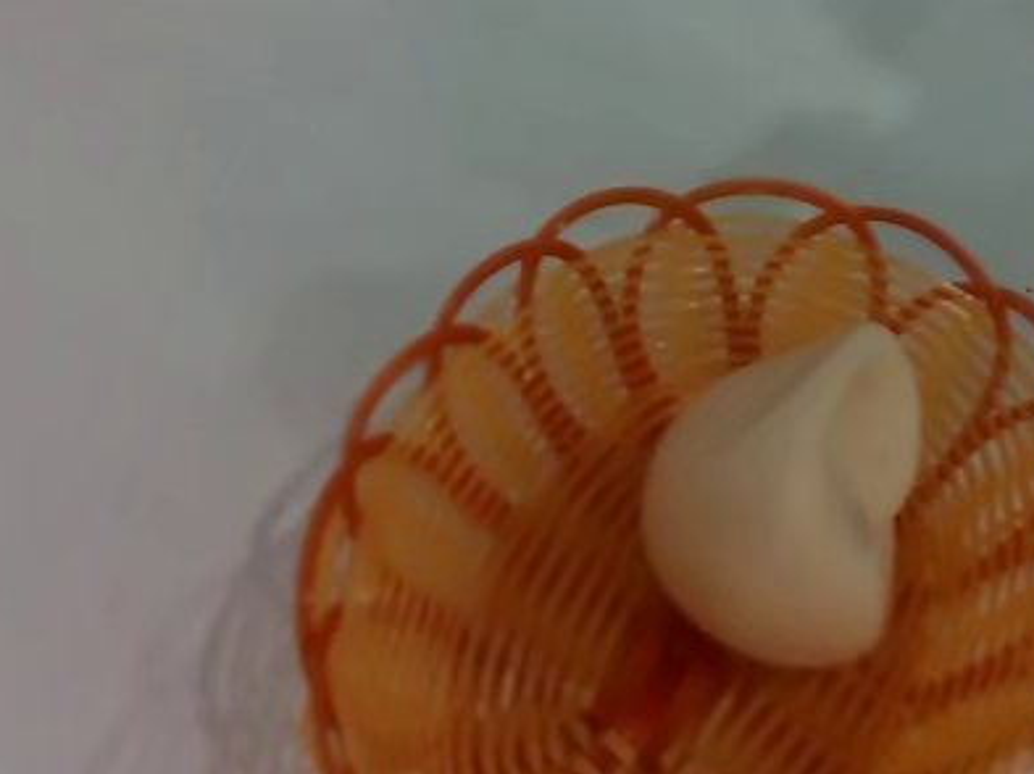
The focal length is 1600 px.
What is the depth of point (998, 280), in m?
0.41
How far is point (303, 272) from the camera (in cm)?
35.2
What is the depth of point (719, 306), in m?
0.33
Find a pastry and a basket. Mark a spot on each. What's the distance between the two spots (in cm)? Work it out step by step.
Pastry: at (787, 496), depth ≈ 28.0 cm
Basket: at (440, 501), depth ≈ 29.0 cm
Gap in the image plane ≈ 6.2 cm
Depth gap = 29.0 - 28.0 = 1.0 cm
Straight-line distance = sqrt(gap in the image plane^2 + depth gap^2) = sqrt(6.2^2 + 1.0^2) = 6.3 cm
